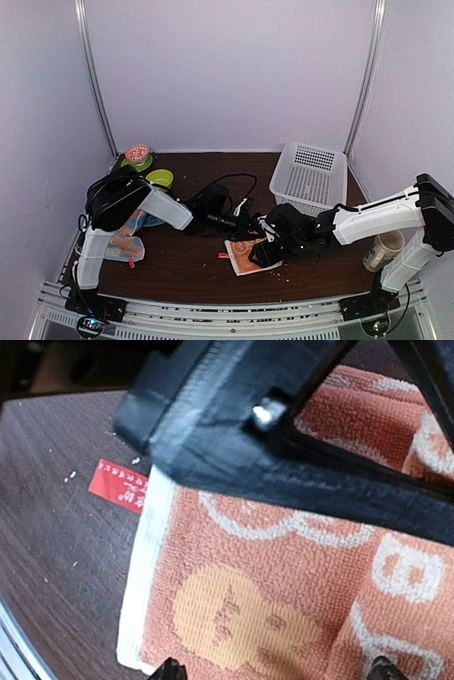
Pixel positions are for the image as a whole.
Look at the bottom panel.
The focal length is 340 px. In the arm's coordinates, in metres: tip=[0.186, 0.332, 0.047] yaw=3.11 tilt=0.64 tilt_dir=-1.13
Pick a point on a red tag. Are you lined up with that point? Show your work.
Red tag: at (119, 484)
Where the gripper would land if lowered vertically: (295, 654)
Error right in the picture ≈ -0.074 m
Error up in the picture ≈ 0.066 m
Picture right, in the arm's axes = (cos(yaw), sin(yaw)) = (cos(3.11), sin(3.11)) = (-1.000, 0.032)
Picture up, in the arm's axes = (-sin(yaw), cos(yaw)) = (-0.032, -1.000)
Move = error right · picture right + error up · picture up = -0.074 · (-1.000, 0.032) + 0.066 · (-0.032, -1.000) = (0.072, -0.068) m
Target = tip + move = (0.186, 0.332) + (0.072, -0.068) = (0.258, 0.264) m
Length of the move = √(0.072² + (-0.068)²) = 0.099 m
Lined up (within 0.02 m)? 0.099 ≥ 0.02, so no
